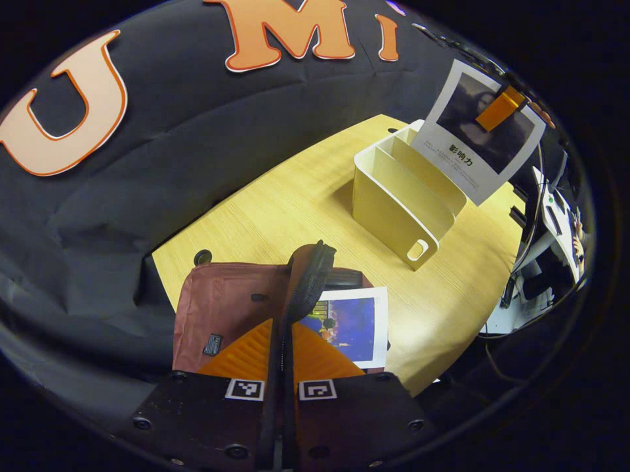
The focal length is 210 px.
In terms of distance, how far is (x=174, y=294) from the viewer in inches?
17.32

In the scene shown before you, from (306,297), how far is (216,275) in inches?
11.33

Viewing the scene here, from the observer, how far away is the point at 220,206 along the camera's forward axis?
1.904 ft

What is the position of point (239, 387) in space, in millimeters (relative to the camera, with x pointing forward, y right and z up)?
(57, -26, -68)

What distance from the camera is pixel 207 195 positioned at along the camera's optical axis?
0.50 meters

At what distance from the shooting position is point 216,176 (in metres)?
0.47

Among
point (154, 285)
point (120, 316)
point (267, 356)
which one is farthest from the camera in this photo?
point (154, 285)

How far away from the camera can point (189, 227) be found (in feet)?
1.80

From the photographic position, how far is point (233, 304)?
353mm

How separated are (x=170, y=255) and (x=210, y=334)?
1.089ft

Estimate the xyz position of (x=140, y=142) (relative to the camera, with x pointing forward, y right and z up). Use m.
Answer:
(0.246, -0.304, 0.203)

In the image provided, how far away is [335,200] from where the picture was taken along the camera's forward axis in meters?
0.57

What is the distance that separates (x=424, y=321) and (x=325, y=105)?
27.12 inches

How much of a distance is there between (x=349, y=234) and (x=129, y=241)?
0.58 metres

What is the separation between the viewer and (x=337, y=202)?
565mm

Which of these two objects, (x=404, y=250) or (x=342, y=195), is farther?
(x=342, y=195)

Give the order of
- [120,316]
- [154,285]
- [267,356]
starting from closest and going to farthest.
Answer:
[267,356] < [120,316] < [154,285]

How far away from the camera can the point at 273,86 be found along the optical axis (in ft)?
1.15

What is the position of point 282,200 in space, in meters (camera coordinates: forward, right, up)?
(0.577, -0.089, 0.113)

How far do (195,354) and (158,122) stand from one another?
493 millimetres

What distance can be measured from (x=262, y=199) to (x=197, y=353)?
48.0 centimetres

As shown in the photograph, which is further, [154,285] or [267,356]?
[154,285]
